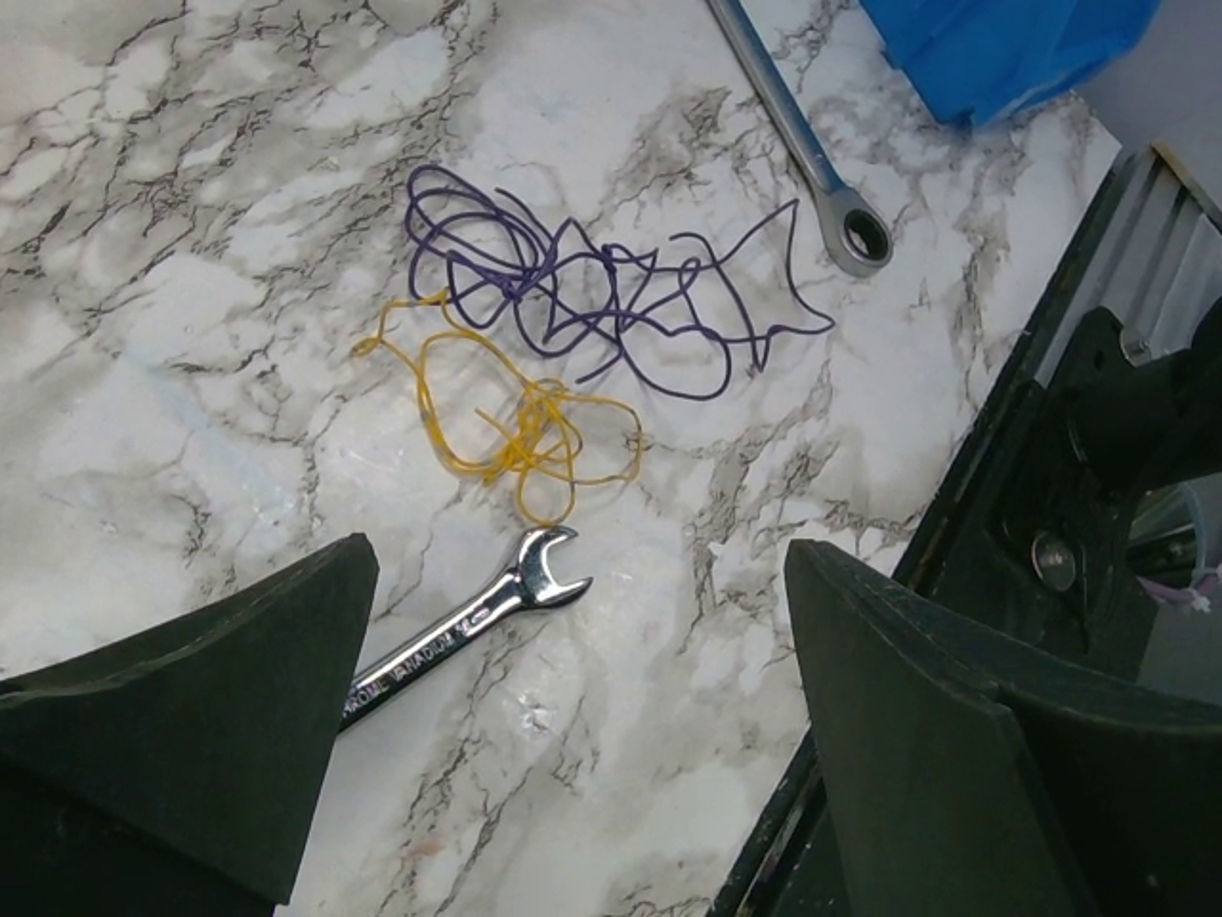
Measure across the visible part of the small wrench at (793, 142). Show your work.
Physical span ≈ 13.8 cm
Opposite edges: (732, 48), (876, 269)
Apparent span = √((876 - 732)² + (269 - 48)²) = 264 px
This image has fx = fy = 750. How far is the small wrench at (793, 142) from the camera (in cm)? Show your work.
Distance from the camera = focal length × physical span / apparent span = 750 × 13.8 / 264 = 39.2 cm
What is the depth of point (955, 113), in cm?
43.7
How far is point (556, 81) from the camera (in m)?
0.33
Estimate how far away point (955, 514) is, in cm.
35.6
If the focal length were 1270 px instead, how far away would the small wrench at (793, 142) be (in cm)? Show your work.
Distance from the camera = focal length × physical span / apparent span = 1270 × 13.8 / 264 = 66.4 cm
